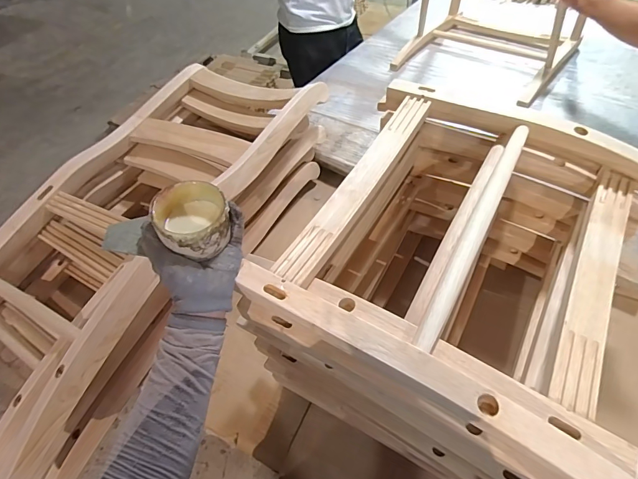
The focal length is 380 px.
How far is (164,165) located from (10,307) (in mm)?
481

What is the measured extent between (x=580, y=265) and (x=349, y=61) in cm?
117.6

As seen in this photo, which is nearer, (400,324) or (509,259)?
(400,324)

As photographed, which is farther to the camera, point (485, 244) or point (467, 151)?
point (485, 244)

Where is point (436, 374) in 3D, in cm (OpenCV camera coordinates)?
(10.9, 12.6, 35.9)

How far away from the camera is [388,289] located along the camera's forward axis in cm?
79.0

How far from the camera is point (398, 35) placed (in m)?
1.526

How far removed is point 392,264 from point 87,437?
0.679 meters

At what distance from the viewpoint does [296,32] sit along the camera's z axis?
1445 mm

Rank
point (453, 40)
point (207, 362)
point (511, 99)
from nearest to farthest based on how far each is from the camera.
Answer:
point (207, 362)
point (511, 99)
point (453, 40)

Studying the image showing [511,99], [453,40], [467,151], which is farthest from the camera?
[453,40]

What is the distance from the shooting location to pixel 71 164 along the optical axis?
33.31 inches

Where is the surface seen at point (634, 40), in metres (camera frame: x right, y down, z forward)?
(0.727, -0.458, 0.870)

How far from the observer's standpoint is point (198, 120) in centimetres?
114.8

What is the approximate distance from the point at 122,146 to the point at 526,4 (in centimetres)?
171.4

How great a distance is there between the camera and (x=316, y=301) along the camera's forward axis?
41.1 cm

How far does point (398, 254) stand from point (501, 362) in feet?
0.924

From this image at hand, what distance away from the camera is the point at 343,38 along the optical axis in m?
1.526

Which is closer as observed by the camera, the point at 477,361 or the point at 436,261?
the point at 477,361

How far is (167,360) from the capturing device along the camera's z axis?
1.291 feet

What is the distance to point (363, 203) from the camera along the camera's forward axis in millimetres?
518

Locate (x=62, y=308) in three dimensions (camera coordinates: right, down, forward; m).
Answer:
(-0.656, 0.174, 0.975)

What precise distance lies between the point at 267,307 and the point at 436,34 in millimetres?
1384
